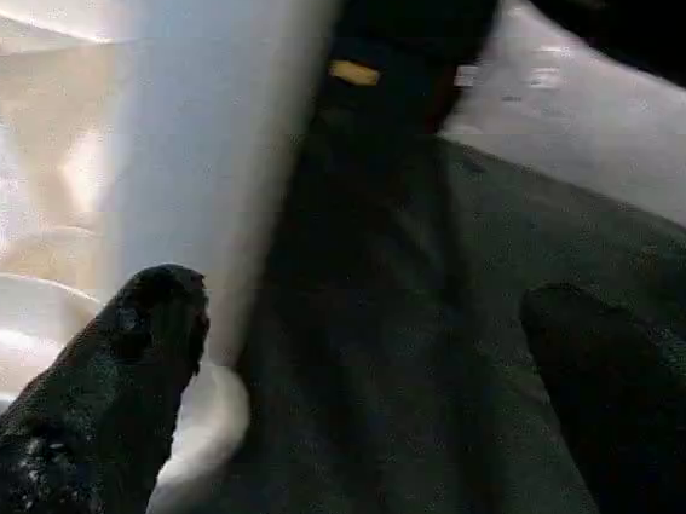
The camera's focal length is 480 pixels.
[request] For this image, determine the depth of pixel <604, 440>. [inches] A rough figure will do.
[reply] 3 inches
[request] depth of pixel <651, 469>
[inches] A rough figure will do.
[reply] 3 inches
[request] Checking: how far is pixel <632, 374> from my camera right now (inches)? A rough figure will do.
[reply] 3 inches
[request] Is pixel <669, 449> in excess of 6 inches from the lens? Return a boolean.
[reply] false
